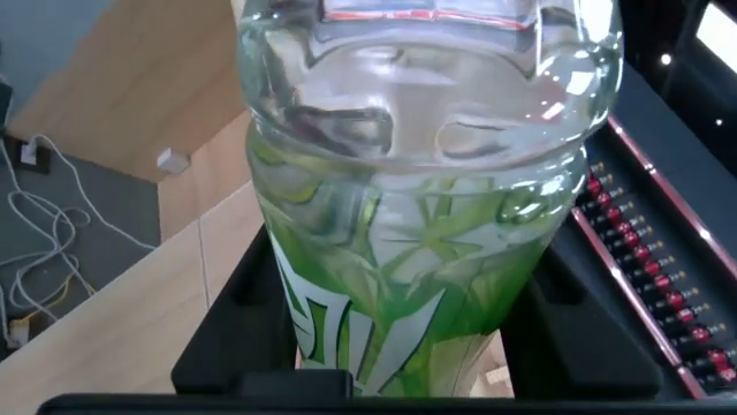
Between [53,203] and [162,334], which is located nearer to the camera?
[162,334]

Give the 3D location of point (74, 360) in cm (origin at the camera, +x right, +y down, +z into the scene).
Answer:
(-44.9, 23.5, 58.2)

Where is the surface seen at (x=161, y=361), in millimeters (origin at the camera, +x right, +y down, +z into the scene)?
(-264, 199, 488)

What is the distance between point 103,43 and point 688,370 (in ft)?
4.784

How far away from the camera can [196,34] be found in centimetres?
107.6

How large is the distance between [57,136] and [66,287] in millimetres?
494

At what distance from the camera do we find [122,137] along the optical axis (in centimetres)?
128.1

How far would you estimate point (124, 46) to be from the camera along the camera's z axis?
3.453ft

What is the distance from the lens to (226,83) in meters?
1.225

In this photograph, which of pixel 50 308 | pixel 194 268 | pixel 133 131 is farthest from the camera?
pixel 133 131

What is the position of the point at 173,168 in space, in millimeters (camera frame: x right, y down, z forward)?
(-734, -149, 1442)

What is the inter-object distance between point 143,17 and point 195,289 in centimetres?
89.6

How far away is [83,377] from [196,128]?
37.62 inches

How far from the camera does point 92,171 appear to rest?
1.363 meters

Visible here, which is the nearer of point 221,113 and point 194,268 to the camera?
point 194,268

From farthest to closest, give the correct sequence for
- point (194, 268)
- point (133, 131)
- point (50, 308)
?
point (133, 131) > point (50, 308) > point (194, 268)

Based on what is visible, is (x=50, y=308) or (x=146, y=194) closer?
(x=50, y=308)

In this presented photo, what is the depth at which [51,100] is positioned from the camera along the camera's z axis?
3.674ft

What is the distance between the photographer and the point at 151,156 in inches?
54.19

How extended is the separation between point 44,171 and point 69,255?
315 millimetres

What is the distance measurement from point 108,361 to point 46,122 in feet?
3.267

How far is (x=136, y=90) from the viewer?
3.804ft

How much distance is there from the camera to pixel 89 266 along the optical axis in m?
1.176
